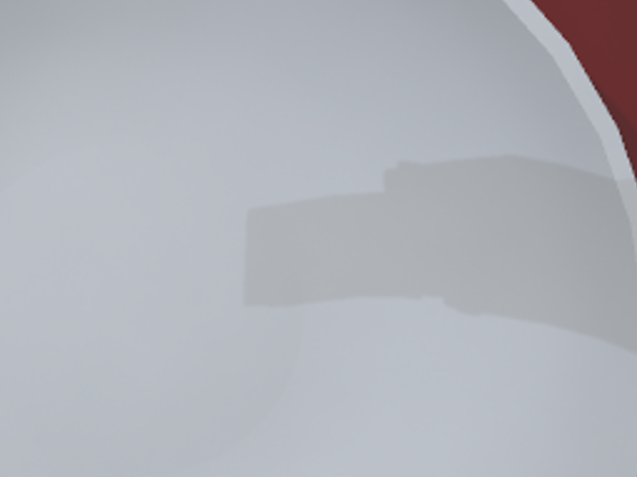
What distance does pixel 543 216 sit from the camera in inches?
7.47

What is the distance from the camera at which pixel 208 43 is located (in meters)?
0.191

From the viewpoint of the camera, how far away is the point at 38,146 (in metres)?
0.197

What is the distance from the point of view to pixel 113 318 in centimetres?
20.9

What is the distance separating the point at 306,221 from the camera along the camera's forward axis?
209mm

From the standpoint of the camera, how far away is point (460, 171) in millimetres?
196
